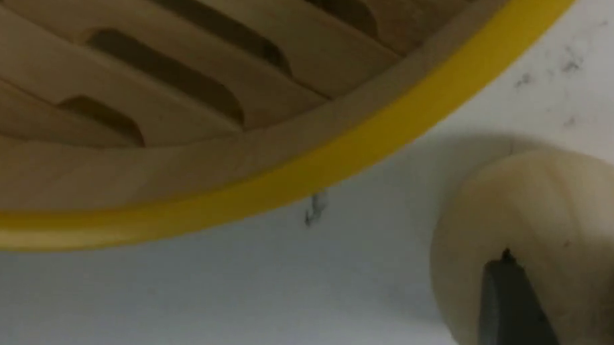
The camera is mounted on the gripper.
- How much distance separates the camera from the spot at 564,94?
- Approx. 14.3 cm.
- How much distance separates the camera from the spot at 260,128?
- Approx. 12.6 cm.
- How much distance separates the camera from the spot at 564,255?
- Approx. 11.9 cm.
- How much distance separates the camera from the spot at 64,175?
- Approx. 12.3 cm.
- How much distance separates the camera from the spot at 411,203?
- Approx. 16.1 cm.
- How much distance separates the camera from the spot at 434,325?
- Approx. 17.2 cm.
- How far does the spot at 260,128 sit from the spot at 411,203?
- Approx. 5.4 cm.
